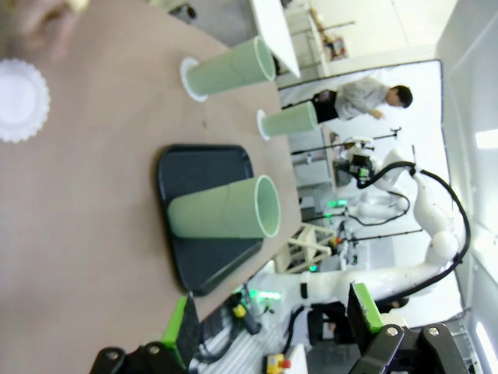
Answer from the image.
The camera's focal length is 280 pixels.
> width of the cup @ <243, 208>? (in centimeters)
7 cm.
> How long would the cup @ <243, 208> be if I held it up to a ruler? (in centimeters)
17 cm.
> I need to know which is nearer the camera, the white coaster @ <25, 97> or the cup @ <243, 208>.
The white coaster.
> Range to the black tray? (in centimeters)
50 cm.
